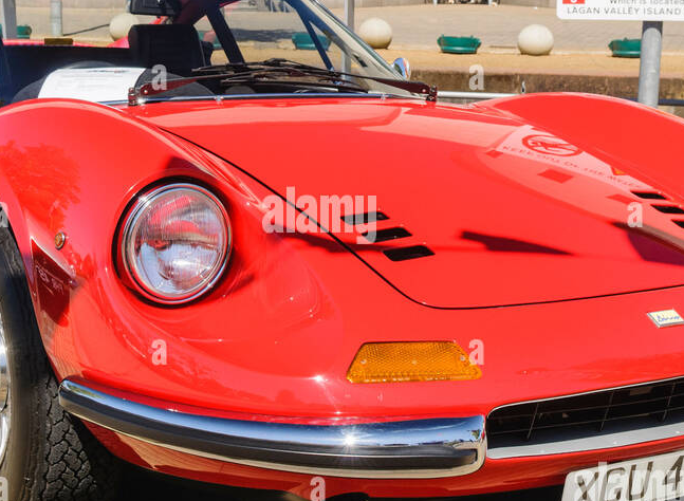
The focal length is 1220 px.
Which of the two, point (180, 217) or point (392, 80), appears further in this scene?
point (392, 80)

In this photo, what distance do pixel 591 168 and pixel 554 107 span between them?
0.73 m

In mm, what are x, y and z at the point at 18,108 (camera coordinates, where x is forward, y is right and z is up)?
(3242, -860, 378)

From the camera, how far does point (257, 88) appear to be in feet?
12.3

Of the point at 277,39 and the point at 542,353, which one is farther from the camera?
the point at 277,39

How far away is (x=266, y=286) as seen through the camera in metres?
2.61

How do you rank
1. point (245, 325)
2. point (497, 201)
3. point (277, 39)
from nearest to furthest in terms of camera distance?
point (245, 325) → point (497, 201) → point (277, 39)

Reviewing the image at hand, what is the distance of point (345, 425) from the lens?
2.42 meters

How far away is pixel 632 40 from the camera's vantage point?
18957mm

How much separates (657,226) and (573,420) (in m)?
0.78

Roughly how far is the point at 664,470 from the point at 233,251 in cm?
107

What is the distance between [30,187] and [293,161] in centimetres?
64

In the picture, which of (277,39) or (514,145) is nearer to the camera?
(514,145)

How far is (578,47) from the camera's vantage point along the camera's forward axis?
20.8 meters

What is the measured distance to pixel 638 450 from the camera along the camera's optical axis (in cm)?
266

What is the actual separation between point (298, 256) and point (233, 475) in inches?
19.3

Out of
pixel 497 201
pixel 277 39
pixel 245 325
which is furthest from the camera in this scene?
pixel 277 39

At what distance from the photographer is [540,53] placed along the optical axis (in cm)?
1849

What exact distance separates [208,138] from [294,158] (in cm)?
23

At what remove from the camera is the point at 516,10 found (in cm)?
3156

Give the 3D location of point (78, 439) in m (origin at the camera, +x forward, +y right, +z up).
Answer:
(2.89, -0.63, -0.45)

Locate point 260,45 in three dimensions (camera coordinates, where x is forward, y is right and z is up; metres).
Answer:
(4.09, -0.27, 0.68)

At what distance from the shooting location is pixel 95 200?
2744 mm
